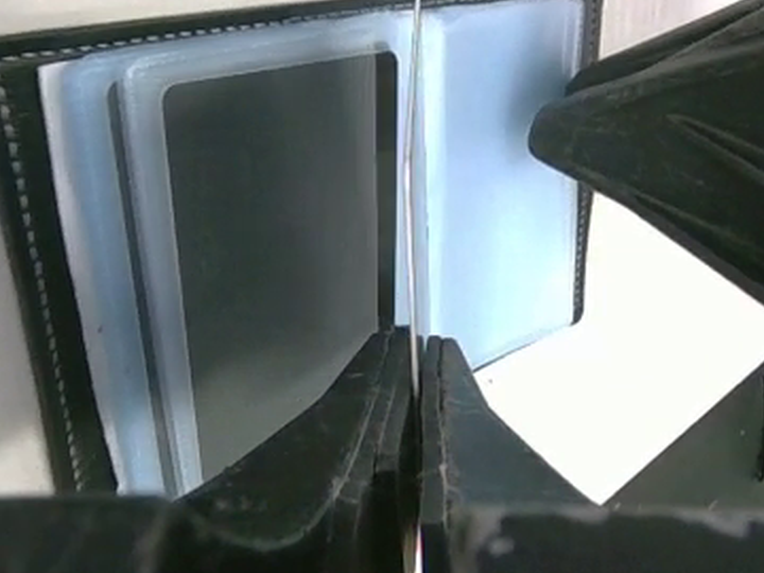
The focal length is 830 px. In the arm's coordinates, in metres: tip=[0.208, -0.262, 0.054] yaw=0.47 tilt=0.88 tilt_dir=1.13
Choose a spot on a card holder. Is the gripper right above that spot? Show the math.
Card holder: pixel (198, 183)
Going straight down, the gripper lands at: (293, 277)
Gap right in the image: about -0.020 m
Gap up in the image: about 0.026 m
Image right, in the arm's axes = (cos(yaw), sin(yaw)) = (cos(0.47), sin(0.47)) = (0.892, 0.453)
Image up, in the arm's axes = (-sin(yaw), cos(yaw)) = (-0.453, 0.892)
Move = gap right * image right + gap up * image up = -0.020 * (0.892, 0.453) + 0.026 * (-0.453, 0.892) = (-0.030, 0.014) m
Target = tip + move = (0.208, -0.262) + (-0.030, 0.014) = (0.178, -0.248) m
Distance to move = sqrt((-0.030)^2 + 0.014^2) = 0.033 m
Lined up (within 0.02 m)? 0.033 >= 0.02, so no
